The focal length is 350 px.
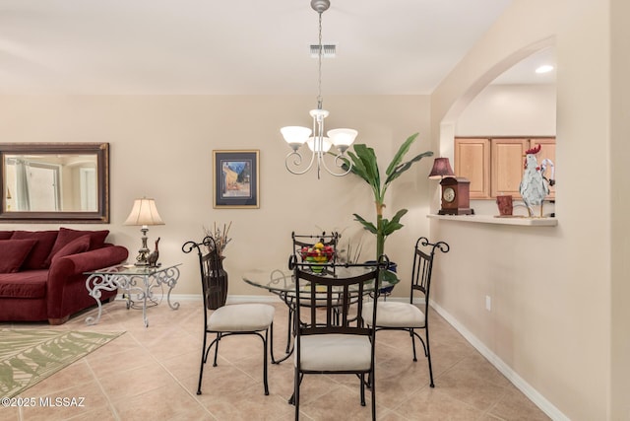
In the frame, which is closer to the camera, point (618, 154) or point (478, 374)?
point (618, 154)

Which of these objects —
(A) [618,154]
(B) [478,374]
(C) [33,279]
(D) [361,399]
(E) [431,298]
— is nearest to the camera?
(A) [618,154]

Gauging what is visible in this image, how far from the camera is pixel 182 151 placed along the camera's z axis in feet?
14.8

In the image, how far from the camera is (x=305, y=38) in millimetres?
3033

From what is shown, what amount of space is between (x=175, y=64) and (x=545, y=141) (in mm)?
4369

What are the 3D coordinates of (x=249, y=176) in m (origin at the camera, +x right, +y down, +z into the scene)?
(-0.84, -0.43, 4.50)

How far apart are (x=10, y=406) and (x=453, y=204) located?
371 centimetres

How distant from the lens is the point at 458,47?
3.18 metres

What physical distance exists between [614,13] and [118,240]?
5080 mm

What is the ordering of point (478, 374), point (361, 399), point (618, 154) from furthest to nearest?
point (478, 374)
point (361, 399)
point (618, 154)

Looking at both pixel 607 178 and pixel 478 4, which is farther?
pixel 478 4

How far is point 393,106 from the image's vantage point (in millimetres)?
4461

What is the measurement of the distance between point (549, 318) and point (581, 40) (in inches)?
60.4

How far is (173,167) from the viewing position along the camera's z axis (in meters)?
4.53

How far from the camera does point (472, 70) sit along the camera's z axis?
10.5 feet

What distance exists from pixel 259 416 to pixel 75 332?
2.37m

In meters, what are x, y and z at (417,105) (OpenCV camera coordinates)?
(1.31, -1.34, 4.46)

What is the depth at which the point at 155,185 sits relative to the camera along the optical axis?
4531mm

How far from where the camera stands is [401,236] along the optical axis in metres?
4.47

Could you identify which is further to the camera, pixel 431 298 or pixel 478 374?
pixel 431 298

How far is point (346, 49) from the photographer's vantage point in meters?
3.22

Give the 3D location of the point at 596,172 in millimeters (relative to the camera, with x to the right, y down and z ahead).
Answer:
(1371, -187, 1711)

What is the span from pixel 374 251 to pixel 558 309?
2.55 meters
